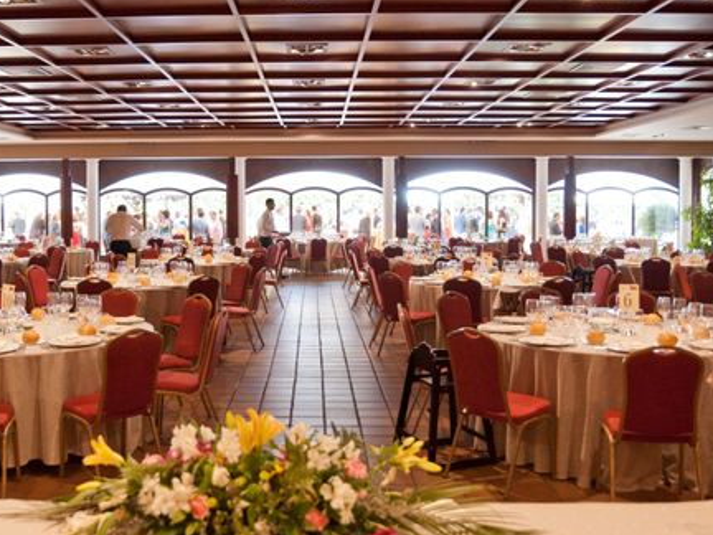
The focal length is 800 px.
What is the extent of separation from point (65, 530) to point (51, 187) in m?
23.2

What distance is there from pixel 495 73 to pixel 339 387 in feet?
16.2

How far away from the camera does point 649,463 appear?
4.92m

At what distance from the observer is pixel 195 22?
7370mm

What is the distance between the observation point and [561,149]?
1878 centimetres

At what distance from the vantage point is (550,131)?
57.2 feet

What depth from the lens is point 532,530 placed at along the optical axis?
1.95m

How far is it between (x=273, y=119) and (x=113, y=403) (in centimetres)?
1133

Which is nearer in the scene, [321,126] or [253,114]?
[253,114]

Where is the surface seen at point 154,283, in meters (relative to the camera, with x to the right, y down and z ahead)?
(-2.32, 0.18, 9.03)

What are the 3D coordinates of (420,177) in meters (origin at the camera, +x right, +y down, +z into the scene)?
(1.83, -2.62, 23.35)

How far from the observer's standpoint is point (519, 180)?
2349 cm

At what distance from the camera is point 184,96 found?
1193 centimetres

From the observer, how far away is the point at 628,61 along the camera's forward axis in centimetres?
964

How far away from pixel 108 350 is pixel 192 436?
2989mm

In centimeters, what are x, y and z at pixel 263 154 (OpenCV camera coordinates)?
(-218, -264, 1844)

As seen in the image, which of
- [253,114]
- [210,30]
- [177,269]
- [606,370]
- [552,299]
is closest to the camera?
[606,370]

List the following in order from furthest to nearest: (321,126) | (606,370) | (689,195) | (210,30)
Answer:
(689,195), (321,126), (210,30), (606,370)

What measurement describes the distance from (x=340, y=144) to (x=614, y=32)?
10355mm

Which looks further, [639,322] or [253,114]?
[253,114]

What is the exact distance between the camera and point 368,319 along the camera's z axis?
1172cm

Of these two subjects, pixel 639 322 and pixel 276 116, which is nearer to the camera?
pixel 639 322

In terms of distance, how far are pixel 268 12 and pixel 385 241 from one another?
39.1 feet
